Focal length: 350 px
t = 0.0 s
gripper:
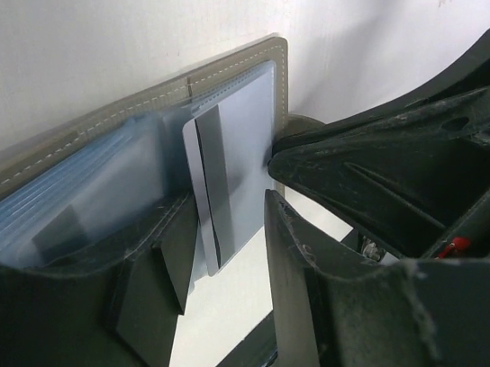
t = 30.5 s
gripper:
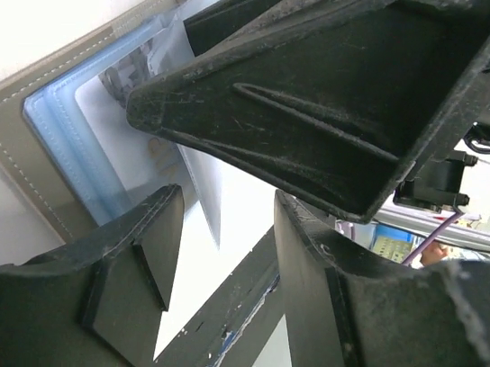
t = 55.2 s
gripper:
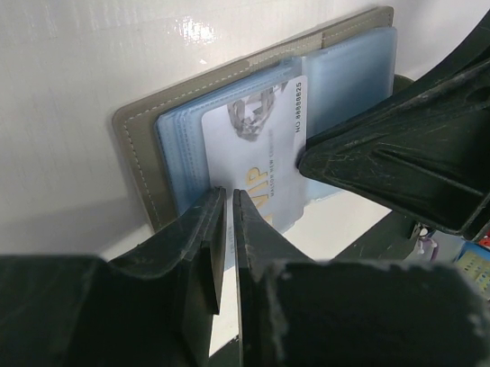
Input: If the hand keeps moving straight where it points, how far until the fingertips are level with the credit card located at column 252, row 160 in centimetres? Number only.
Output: 1.5
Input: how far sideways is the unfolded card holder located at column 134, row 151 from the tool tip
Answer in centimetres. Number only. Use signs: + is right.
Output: -3.3
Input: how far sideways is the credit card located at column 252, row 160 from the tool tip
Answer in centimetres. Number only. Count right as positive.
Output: +1.1
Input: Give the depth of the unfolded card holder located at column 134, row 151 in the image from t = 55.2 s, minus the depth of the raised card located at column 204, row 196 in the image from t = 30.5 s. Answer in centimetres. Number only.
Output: -3.6
